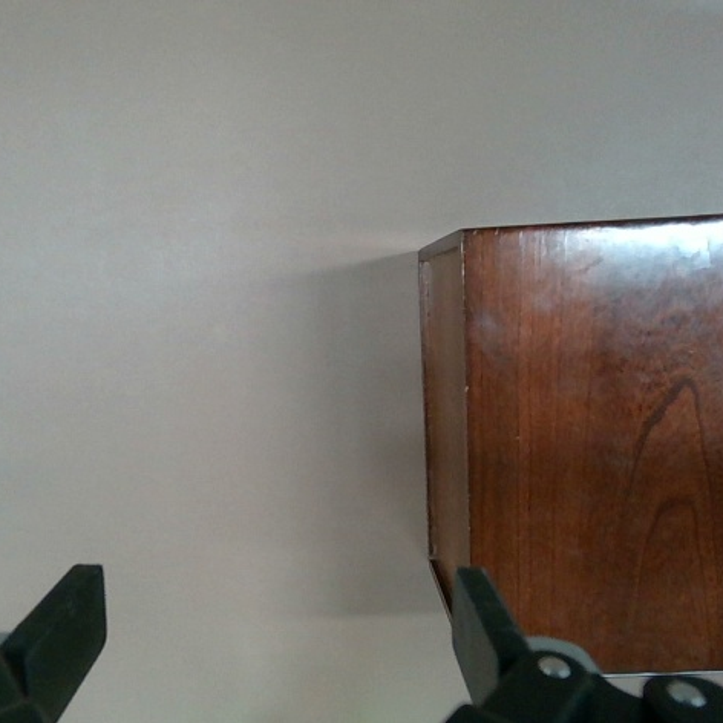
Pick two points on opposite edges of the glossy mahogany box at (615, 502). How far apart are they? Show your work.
True span ≈ 33.4 cm
Edge pixels: (609, 223), (620, 670)
Span in the image = √((620 − 609)² + (670 − 223)²) = 447 px
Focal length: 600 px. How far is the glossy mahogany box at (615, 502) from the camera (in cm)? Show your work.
Depth = focal length × true span ÷ span in the image = 600 × 33.4 ÷ 447 = 44.8 cm
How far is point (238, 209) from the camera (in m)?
0.618
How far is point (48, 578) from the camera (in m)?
0.674
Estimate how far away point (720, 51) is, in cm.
58.8
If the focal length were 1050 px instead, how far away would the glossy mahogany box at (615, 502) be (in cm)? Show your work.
Depth = focal length × true span ÷ span in the image = 1050 × 33.4 ÷ 447 = 78.5 cm
